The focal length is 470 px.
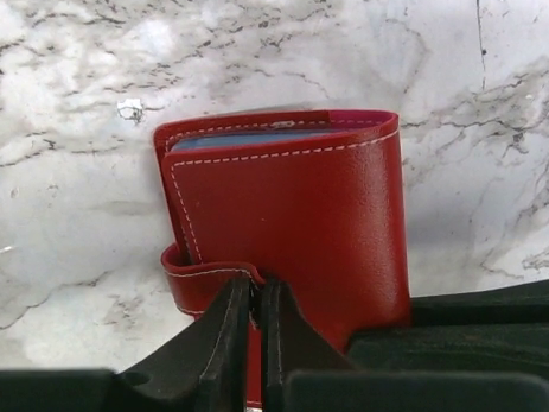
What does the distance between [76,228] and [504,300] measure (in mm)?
139

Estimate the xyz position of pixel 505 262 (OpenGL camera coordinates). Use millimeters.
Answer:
(124, -31, -244)

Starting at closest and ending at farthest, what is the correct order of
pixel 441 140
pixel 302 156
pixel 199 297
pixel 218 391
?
1. pixel 218 391
2. pixel 302 156
3. pixel 199 297
4. pixel 441 140

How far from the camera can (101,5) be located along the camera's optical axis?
13.3 centimetres

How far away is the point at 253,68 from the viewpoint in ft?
0.510

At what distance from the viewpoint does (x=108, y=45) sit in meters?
0.137

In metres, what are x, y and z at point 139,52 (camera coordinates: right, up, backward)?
(-0.040, 0.045, -0.141)

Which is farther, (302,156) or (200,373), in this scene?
(302,156)

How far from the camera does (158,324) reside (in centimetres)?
17.8

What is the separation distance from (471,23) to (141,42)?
124mm

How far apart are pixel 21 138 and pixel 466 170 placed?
17.5 cm

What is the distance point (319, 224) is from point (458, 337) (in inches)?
2.07

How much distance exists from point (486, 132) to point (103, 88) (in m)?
0.158

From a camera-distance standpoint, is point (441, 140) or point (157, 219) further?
point (441, 140)

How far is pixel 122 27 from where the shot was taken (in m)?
0.137

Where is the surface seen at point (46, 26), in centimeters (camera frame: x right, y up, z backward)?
(-6.2, 4.9, -12.9)

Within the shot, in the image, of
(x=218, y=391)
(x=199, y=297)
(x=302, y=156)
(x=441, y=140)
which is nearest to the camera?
(x=218, y=391)

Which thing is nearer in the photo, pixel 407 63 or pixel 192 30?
pixel 192 30

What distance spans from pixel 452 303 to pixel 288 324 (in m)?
0.073

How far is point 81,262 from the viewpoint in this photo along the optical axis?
0.157 meters

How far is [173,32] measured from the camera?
142 mm

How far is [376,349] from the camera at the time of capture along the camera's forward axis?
0.473ft

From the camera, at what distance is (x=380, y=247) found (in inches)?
5.54
